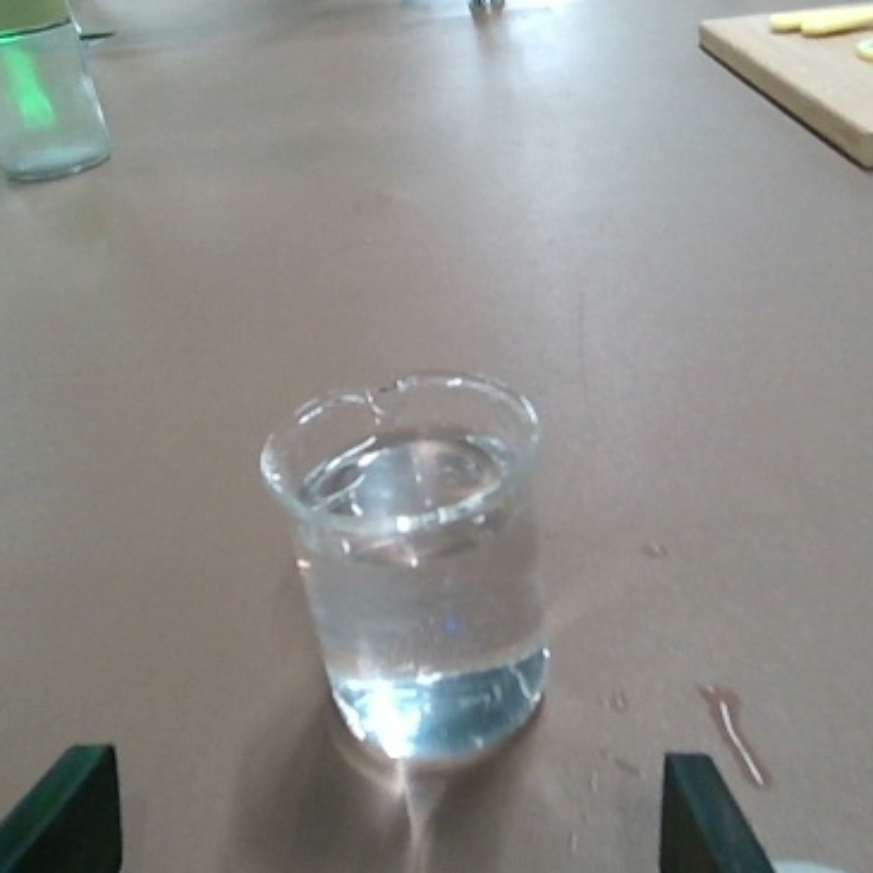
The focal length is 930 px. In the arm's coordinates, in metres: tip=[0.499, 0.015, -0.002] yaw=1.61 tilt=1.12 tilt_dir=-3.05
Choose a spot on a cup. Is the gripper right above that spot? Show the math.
Cup: pixel (403, 479)
Going straight down, the gripper lands at: (407, 799)
Error right in the picture ≈ 0.005 m
Error up in the picture ≈ 0.038 m
Picture right, in the arm's axes = (cos(yaw), sin(yaw)) = (cos(1.61), sin(1.61)) = (-0.039, 0.999)
Picture up, in the arm's axes = (-sin(yaw), cos(yaw)) = (-0.999, -0.039)
Move = error right × picture right + error up × picture up = 0.005 × (-0.039, 0.999) + 0.038 × (-0.999, -0.039) = (-0.038, 0.004) m
Target = tip + move = (0.499, 0.015) + (-0.038, 0.004) = (0.461, 0.019) m
Length of the move = √((-0.038)² + 0.004²) = 0.038 m
Lined up (within 0.02 m)? 0.038 ≥ 0.02, so no
